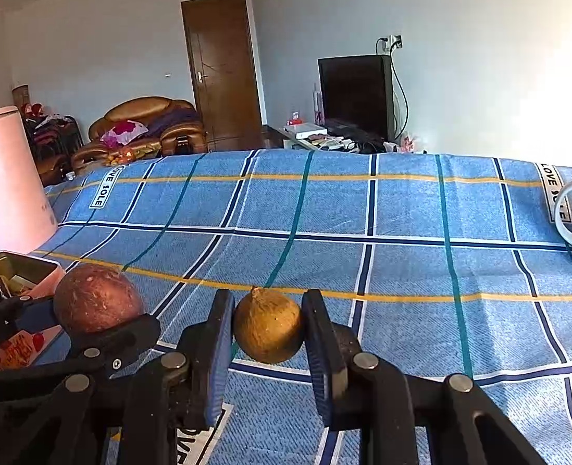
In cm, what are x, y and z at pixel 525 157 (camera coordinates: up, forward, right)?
(25.7, 90.9, 88.8)

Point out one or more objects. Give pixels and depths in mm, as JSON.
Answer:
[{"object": "smaller golden-brown fruit", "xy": [268, 325], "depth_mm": 106}]

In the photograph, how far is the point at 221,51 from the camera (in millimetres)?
3767

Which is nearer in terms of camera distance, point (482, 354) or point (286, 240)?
point (482, 354)

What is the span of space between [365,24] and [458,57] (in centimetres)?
75.3

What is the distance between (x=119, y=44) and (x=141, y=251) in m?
4.241

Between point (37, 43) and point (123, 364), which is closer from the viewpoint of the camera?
point (123, 364)

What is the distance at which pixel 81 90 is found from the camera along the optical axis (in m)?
3.261

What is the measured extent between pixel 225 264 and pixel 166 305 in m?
0.071

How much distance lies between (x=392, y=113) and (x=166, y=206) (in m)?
1.357

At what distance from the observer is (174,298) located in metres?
0.261

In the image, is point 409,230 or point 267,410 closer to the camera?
point 267,410

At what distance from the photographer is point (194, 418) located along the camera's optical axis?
66 millimetres

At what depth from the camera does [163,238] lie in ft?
1.160

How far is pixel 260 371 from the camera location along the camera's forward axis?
0.629 feet

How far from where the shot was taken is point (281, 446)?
0.471 feet

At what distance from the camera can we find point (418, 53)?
1.269m

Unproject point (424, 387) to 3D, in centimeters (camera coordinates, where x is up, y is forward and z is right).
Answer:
(-3.9, 6.9, 3.5)
